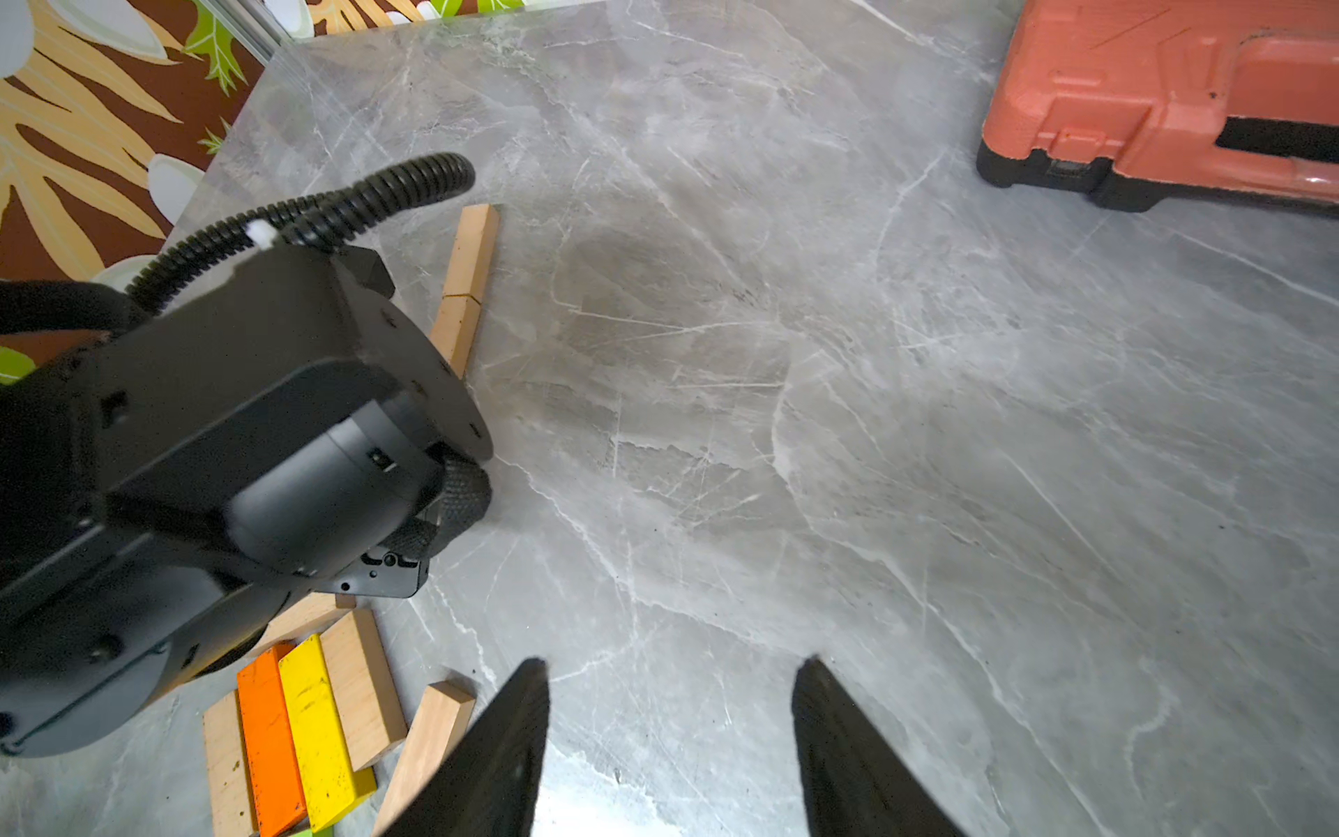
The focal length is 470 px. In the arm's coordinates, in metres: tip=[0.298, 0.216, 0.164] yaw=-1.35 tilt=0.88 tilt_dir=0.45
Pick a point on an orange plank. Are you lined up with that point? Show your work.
Orange plank: at (272, 757)
Where the gripper would land, going straight down: (749, 646)
Error right in the image: about -0.268 m
Error up in the image: about -0.058 m
Image right, in the arm's axes = (cos(yaw), sin(yaw)) = (cos(-1.35), sin(-1.35)) = (0.219, -0.976)
Image up, in the arm's axes = (-sin(yaw), cos(yaw)) = (0.976, 0.219)
Move = error right * image right + error up * image up = -0.268 * (0.219, -0.976) + (-0.058) * (0.976, 0.219) = (-0.115, 0.249) m
Goal = tip + move = (0.298, 0.216) + (-0.115, 0.249) = (0.183, 0.465) m
Length of the move = sqrt((-0.115)^2 + 0.249^2) = 0.274 m
Lined up (within 0.02 m)? 0.274 >= 0.02, so no
